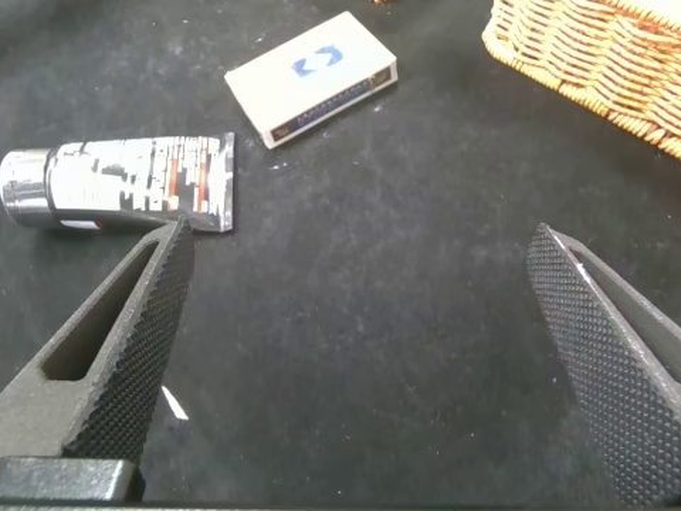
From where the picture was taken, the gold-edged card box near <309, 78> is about 29 cm away.
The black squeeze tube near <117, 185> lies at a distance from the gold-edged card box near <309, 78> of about 13 cm.
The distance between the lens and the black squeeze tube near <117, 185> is 26 cm.
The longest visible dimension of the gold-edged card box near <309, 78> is 10 cm.
